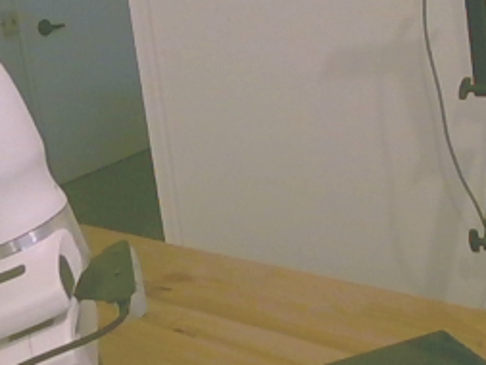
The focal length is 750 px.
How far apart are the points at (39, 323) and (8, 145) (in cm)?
11.5
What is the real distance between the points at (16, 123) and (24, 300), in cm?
11.5
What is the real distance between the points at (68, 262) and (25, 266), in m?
0.028
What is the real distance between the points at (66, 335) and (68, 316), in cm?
1.6
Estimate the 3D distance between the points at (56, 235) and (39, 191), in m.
0.032
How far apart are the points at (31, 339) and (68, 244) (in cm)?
7.0
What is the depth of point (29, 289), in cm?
45.9
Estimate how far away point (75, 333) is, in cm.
51.8
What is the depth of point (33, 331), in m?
0.459
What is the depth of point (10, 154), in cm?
48.5
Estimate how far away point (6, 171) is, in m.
0.483
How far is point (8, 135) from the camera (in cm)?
48.5
